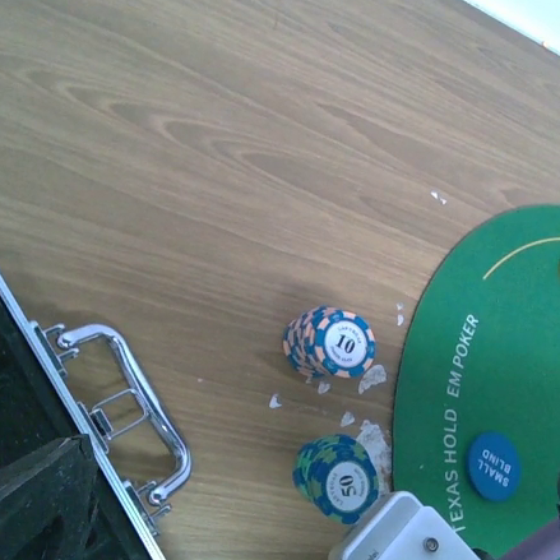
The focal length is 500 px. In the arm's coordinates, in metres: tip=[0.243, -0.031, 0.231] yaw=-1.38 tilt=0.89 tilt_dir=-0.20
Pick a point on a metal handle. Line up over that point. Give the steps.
Metal handle: at (69, 339)
Going straight down, the gripper lands at: (162, 471)
Offset right in the image ≈ -0.058 m
Offset up in the image ≈ 0.066 m
Image right, in the arm's axes = (cos(yaw), sin(yaw)) = (cos(-1.38), sin(-1.38)) = (0.190, -0.982)
Image up, in the arm's axes = (-sin(yaw), cos(yaw)) = (0.982, 0.190)
Move = offset right * image right + offset up * image up = -0.058 * (0.190, -0.982) + 0.066 * (0.982, 0.190) = (0.054, 0.069) m
New position = tip + move = (0.243, -0.031) + (0.054, 0.069) = (0.297, 0.038) m
Distance to move = sqrt(0.054^2 + 0.069^2) = 0.088 m
Lined up to begin with (within 0.02 m)? 0.088 >= 0.02, so no
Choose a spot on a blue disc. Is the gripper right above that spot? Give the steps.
Blue disc: at (494, 466)
Going straight down, the gripper lands at: (162, 471)
Offset right in the image ≈ 0.237 m
Offset up in the image ≈ 0.001 m
Image right, in the arm's axes = (cos(yaw), sin(yaw)) = (cos(-1.38), sin(-1.38)) = (0.190, -0.982)
Image up, in the arm's axes = (-sin(yaw), cos(yaw)) = (0.982, 0.190)
Move = offset right * image right + offset up * image up = 0.237 * (0.190, -0.982) + 0.001 * (0.982, 0.190) = (0.046, -0.233) m
New position = tip + move = (0.243, -0.031) + (0.046, -0.233) = (0.289, -0.264) m
Distance to move = sqrt(0.046^2 + (-0.233)^2) = 0.237 m
Lined up (within 0.02 m)? 0.237 >= 0.02, so no
